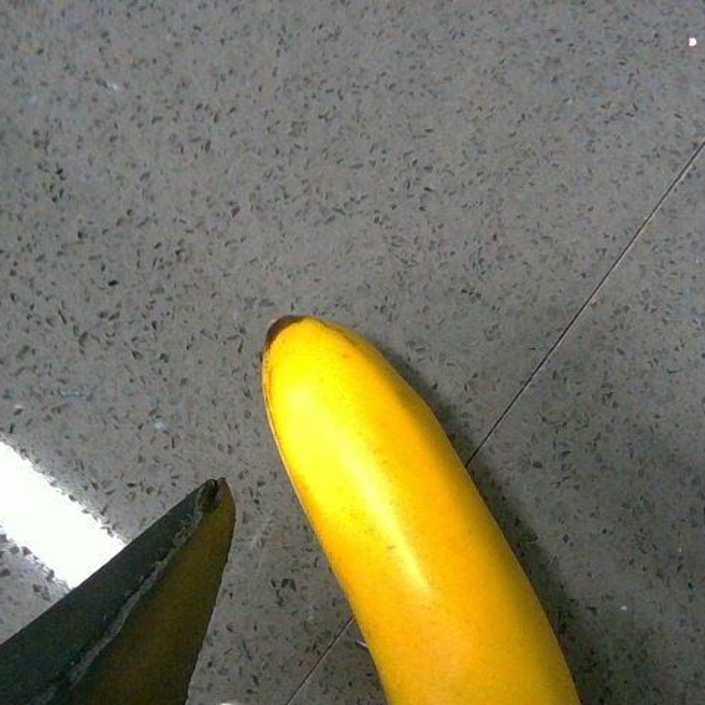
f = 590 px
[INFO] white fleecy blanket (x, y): white fleecy blanket not found
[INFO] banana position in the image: (397, 528)
